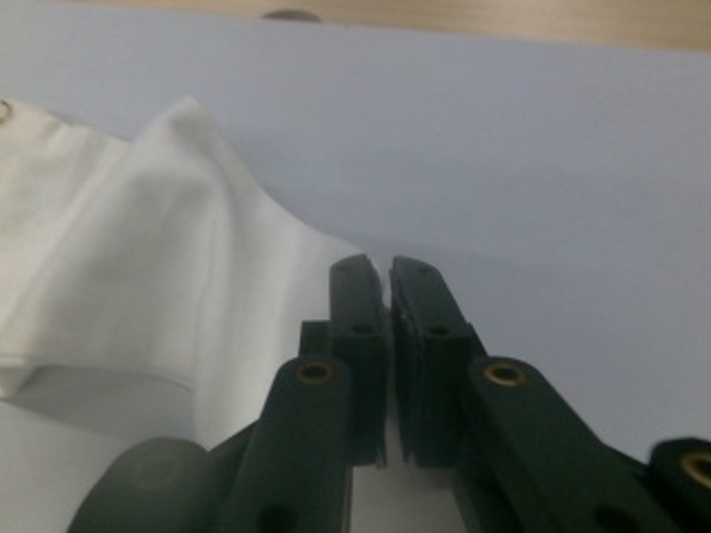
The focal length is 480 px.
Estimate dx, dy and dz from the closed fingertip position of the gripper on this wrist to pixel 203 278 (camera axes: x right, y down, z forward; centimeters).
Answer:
(-5.6, -0.2, 4.9)

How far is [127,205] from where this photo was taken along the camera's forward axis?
0.137 metres

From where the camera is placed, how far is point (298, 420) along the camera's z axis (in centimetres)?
6.1

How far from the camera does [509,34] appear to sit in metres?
0.287

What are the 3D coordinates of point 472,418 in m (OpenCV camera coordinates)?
(0.017, 0.022, 0.069)

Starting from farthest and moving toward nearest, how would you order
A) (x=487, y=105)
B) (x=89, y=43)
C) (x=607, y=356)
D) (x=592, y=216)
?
1. (x=89, y=43)
2. (x=487, y=105)
3. (x=592, y=216)
4. (x=607, y=356)

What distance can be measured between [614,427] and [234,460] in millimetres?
130

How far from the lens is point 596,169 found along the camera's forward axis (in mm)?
202

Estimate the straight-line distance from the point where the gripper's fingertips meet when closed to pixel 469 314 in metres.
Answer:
0.068

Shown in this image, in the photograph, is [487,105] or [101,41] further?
[101,41]

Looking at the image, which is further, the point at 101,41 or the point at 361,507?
the point at 101,41

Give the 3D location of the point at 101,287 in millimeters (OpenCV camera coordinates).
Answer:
(-74, 6, 137)

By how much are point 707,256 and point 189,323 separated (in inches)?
7.32

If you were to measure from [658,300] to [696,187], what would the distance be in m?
0.058

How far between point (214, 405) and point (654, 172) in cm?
19.1

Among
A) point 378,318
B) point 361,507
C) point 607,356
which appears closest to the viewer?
point 378,318

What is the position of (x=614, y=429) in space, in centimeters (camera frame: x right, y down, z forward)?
(7.8, 4.9, 14.8)

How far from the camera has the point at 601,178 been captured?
0.654 feet

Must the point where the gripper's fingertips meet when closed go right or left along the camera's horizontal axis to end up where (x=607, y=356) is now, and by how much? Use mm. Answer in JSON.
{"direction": "right", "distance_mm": 78}

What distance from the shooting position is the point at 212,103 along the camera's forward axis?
0.768ft

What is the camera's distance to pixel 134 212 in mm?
139

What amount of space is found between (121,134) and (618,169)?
22.2 centimetres

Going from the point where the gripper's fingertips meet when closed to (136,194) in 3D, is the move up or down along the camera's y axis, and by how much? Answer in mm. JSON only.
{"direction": "up", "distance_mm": 28}

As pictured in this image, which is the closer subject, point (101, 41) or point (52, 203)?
point (52, 203)

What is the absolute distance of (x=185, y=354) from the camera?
0.159 meters

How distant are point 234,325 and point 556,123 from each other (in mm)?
164

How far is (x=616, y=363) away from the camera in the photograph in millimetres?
159
